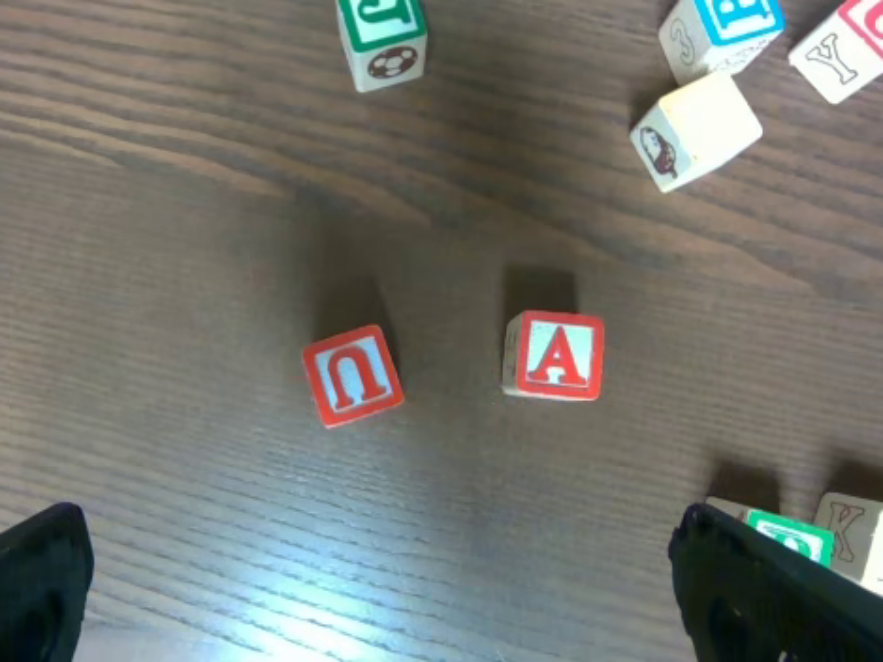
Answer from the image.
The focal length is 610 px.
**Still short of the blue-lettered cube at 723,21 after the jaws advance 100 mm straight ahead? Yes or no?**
yes

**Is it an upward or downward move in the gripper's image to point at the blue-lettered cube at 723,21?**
In the picture, up.

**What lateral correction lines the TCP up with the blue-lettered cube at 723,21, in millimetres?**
About 134 mm to the right, I think.

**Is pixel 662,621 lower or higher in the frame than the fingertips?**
In the frame, pixel 662,621 appears lower than the fingertips.

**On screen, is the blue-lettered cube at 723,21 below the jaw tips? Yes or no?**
No.

